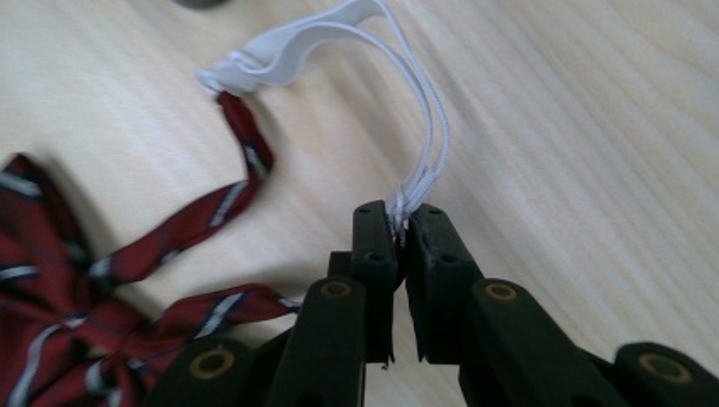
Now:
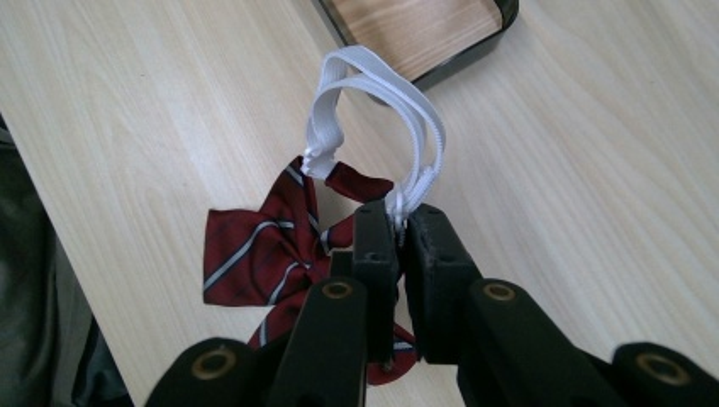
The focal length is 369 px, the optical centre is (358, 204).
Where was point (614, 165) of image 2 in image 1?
[625, 52]
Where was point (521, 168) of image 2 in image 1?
[465, 86]
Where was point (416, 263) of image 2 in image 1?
on the gripper
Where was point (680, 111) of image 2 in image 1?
out of view
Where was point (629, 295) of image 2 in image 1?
[665, 269]
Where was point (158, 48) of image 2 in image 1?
out of view
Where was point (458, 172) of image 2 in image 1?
[359, 111]
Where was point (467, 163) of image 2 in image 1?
[371, 94]
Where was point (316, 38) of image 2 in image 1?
out of view
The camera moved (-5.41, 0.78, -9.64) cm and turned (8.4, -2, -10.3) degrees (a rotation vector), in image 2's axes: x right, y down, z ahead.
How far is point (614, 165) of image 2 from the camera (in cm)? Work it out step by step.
Match in image 1: (625, 52)
Lens distortion: small
Corrected for the turn = (625, 52) rotated by (-8.4, 2, 10.3) degrees = (652, 158)
Parallax in x = 652 - 614 = 38 px
Pixels from centre = 652 - 358 = 294 px
Depth = (focal length * move right - pixels from centre * move ahead) / parallax = (369 * (-5.41) - 294 * (-9.64)) / 38 = (-1996.29 - (-2834.16)) / 38 = 837.87 / 38 = 22.0 cm
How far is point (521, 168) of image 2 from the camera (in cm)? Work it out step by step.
Match in image 1: (465, 86)
Lens distortion: small
Corrected for the turn = (465, 86) rotated by (-8.4, 2, 10.3) degrees = (490, 164)
Parallax in x = 490 - 521 = -31 px
Pixels from centre = 490 - 358 = 132 px
Depth = (focal length * move right - pixels from centre * move ahead) / parallax = (369 * (-5.41) - 132 * (-9.64)) / (-31) = (-1996.29 - (-1272.48)) / (-31) = -723.81 / (-31) = 23.3 cm
